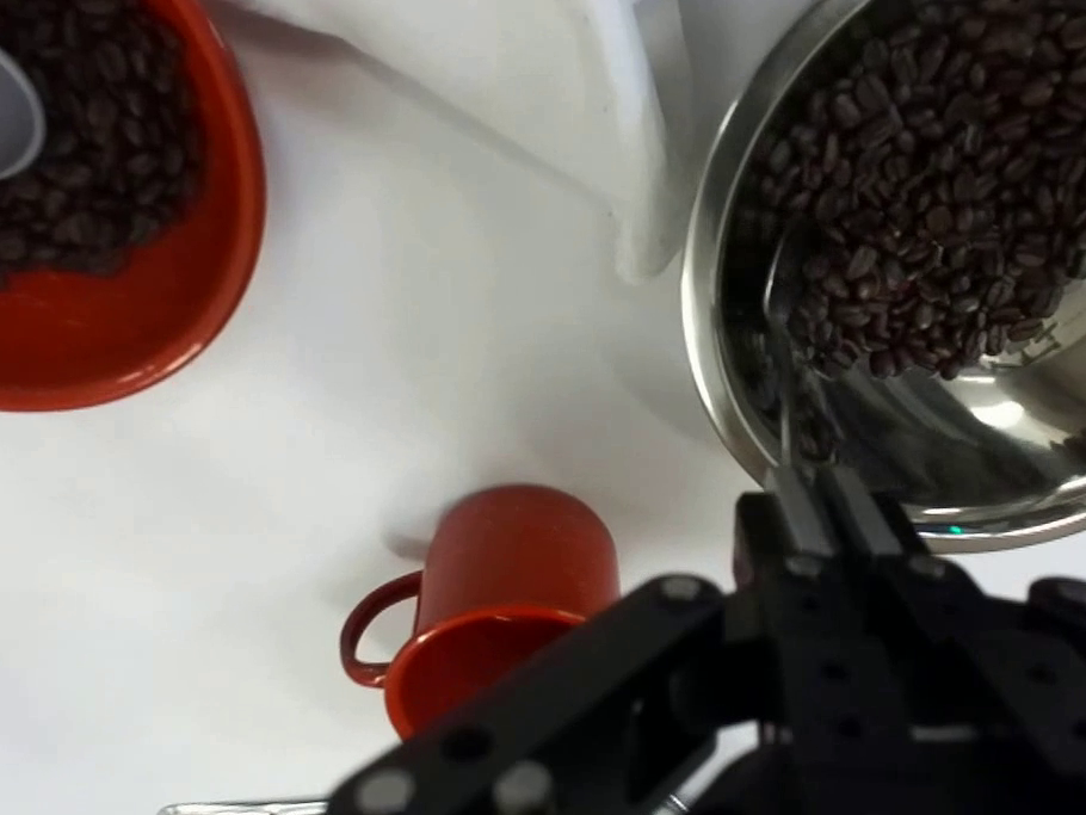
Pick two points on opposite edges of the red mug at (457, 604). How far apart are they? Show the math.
Real span ≈ 11.1 cm
Edges: (351, 677), (593, 512)
Span in the image = sqrt((593 - 351)^2 + (677 - 512)^2) = 293 px
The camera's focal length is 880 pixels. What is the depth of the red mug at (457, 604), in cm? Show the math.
Distance = focal length * real span / span in the image = 880 * 11.1 / 293 = 33.3 cm
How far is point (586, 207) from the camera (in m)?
0.303
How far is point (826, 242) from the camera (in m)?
0.292
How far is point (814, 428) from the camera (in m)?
0.286
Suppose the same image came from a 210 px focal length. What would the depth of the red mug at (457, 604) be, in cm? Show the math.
Distance = focal length * real span / span in the image = 210 * 11.1 / 293 = 8.0 cm
